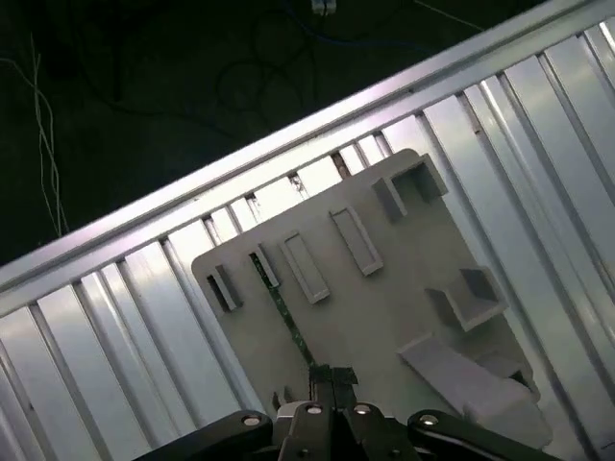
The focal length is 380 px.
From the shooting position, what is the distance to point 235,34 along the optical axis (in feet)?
3.780

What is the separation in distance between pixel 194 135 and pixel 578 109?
3.319 feet

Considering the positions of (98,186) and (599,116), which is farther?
(98,186)

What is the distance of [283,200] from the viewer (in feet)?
1.042

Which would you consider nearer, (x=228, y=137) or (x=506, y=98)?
(x=506, y=98)

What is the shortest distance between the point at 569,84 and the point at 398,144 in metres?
0.160

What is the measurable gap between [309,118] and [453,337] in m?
0.216

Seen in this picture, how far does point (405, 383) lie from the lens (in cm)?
30.7

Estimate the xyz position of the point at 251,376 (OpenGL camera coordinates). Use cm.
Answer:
(-4.4, -11.3, -30.4)

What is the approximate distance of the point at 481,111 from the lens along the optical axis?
1.059ft

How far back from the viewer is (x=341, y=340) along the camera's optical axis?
0.306 meters

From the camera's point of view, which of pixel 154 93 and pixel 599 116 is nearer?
pixel 599 116

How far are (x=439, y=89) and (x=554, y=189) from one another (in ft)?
0.429

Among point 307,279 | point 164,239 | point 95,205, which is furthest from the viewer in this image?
point 95,205

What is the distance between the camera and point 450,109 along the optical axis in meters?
0.323

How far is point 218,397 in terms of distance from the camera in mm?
311

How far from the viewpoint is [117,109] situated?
1139 mm

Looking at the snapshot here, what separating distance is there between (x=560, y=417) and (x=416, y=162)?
247 millimetres

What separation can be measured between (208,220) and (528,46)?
1.032ft

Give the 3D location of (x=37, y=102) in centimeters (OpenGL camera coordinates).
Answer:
(-81.2, 40.6, -114.1)

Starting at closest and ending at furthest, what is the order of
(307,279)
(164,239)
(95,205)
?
1. (307,279)
2. (164,239)
3. (95,205)

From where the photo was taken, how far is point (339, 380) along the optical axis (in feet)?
0.497

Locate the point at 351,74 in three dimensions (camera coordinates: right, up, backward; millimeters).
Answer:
(139, 495, -1160)
